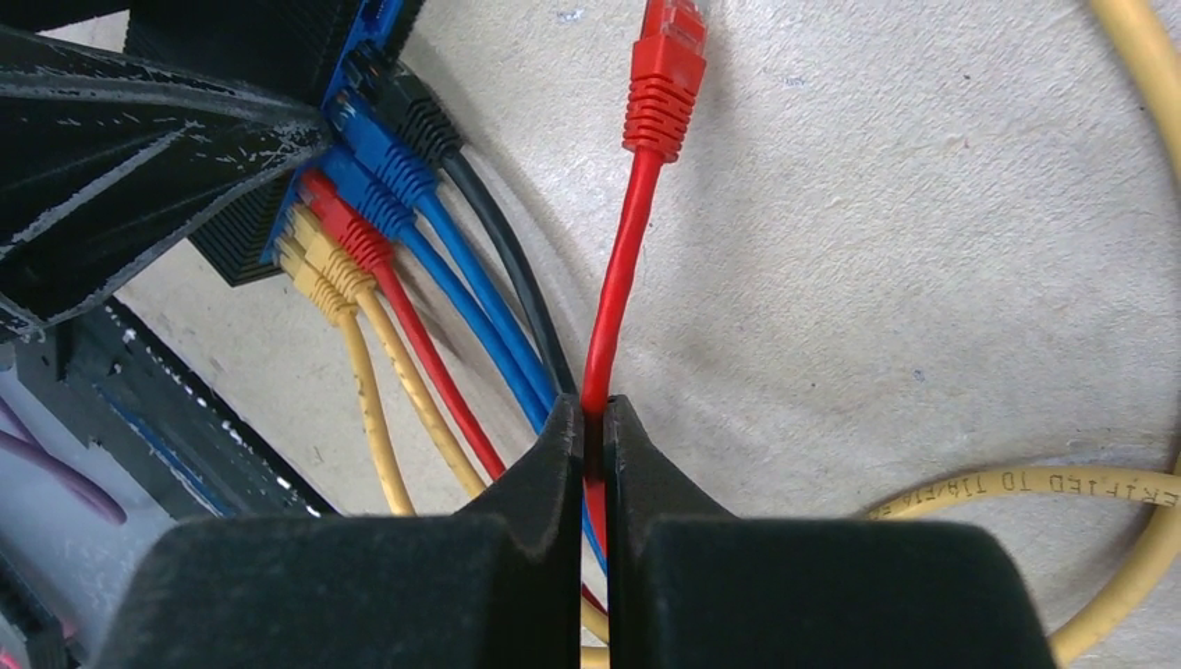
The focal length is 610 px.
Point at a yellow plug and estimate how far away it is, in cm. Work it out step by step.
Pixel: (326, 257)
Edges: (288, 214), (360, 292)
Size in pixels = sqrt((360 - 288)**2 + (292 - 214)**2) = 106 px
Real size ~ 3.3 cm
Depth = focal length * real size / size in pixels = 610 * 3.3 / 106 = 19.0 cm
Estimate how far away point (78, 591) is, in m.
0.497
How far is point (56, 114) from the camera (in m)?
0.115
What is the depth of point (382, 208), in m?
0.170
